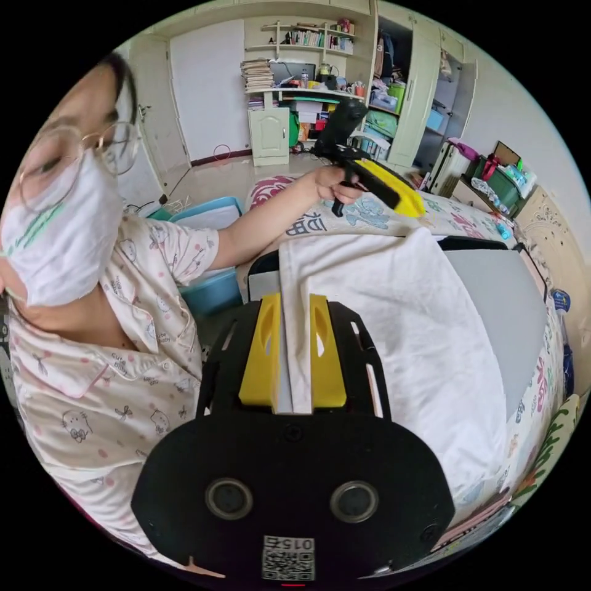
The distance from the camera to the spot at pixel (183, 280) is 12.4 inches.
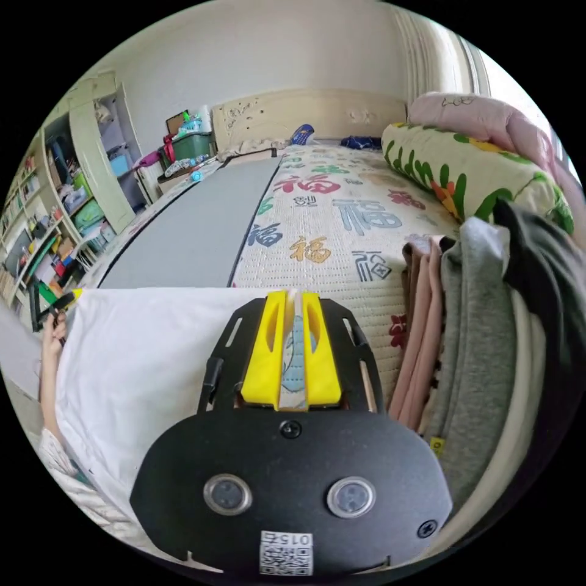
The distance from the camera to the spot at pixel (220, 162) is 48.8 inches.
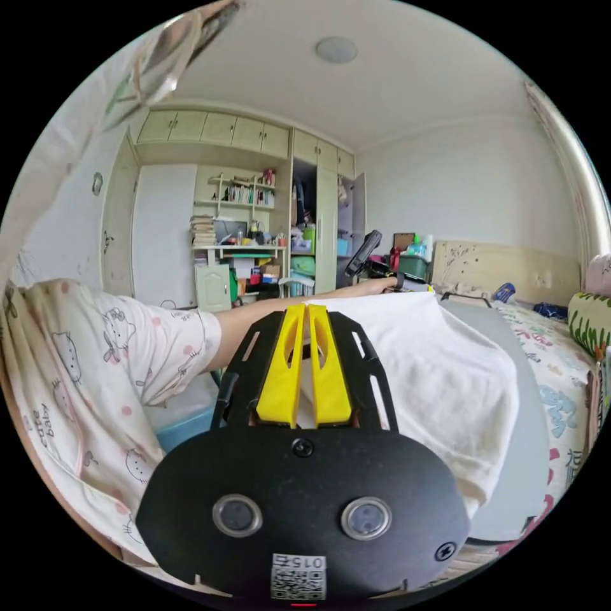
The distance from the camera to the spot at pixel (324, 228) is 110.4 inches.
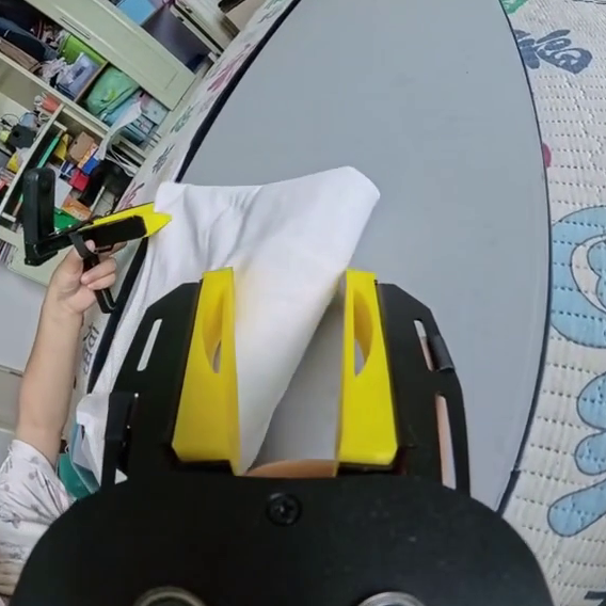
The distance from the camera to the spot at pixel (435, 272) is 6.7 inches.
